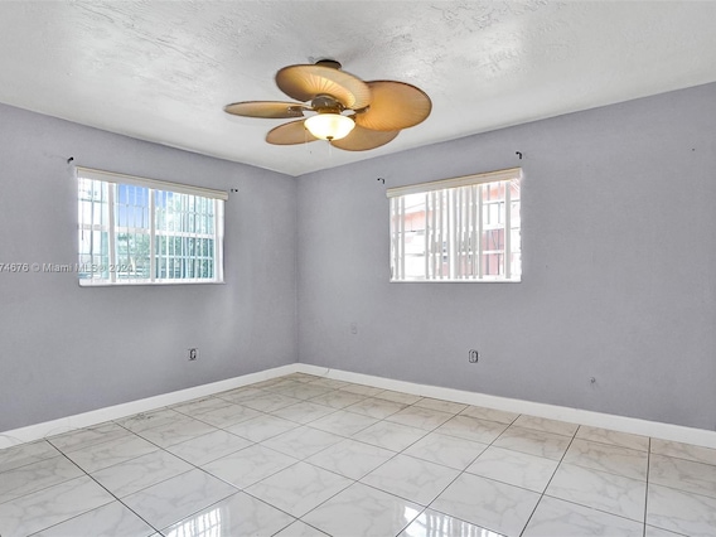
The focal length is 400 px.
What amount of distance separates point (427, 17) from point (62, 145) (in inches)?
118

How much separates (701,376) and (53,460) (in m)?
4.36

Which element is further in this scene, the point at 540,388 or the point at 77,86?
the point at 540,388

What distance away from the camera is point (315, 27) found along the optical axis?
81.0 inches

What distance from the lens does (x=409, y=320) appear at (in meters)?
4.12

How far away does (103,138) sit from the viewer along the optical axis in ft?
11.5

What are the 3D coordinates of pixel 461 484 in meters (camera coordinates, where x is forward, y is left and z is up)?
(2.25, -0.59, -1.23)

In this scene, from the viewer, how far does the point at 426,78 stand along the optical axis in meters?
2.61

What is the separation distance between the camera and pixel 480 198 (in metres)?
3.62

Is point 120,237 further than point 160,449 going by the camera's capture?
Yes

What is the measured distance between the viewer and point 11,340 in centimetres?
301

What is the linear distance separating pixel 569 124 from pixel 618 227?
3.03ft

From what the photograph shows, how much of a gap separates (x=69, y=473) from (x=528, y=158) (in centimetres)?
399

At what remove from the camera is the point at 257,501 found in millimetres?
2151

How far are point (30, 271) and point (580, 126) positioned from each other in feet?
14.4

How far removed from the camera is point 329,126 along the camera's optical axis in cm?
210

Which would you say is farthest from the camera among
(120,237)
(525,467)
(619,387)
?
(120,237)

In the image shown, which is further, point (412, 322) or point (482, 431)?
point (412, 322)

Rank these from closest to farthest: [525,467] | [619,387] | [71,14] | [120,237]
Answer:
[71,14]
[525,467]
[619,387]
[120,237]

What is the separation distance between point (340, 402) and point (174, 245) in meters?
2.24

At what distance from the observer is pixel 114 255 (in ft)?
11.6

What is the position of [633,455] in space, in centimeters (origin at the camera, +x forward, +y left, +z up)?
(252, -179, -122)

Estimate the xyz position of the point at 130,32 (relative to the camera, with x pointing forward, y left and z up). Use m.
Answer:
(2.12, 1.17, 1.22)
